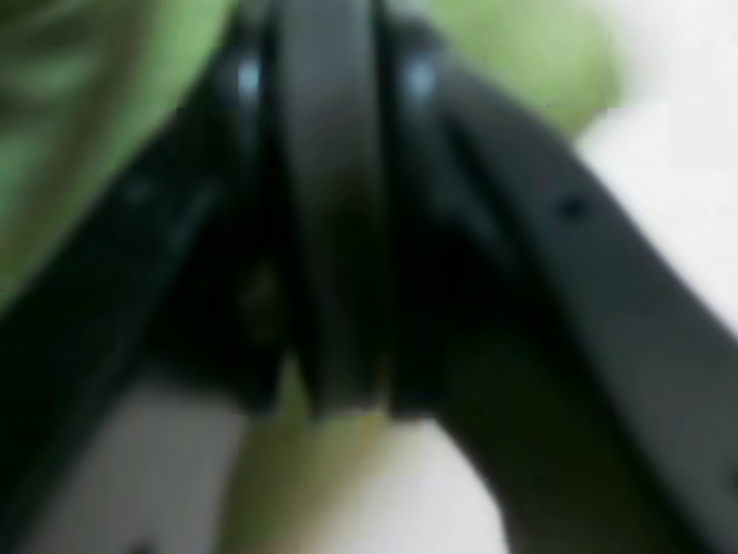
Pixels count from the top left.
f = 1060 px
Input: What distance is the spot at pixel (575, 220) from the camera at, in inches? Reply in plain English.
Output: 3.2 inches or so.
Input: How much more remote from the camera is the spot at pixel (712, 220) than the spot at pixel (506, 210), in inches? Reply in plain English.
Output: Just about 5.1 inches.
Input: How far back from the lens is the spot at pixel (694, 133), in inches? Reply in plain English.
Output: Somewhere near 8.3 inches.
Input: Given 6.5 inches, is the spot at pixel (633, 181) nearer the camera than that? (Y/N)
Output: N.
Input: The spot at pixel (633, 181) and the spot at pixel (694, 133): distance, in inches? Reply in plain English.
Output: Straight line: 0.7 inches.
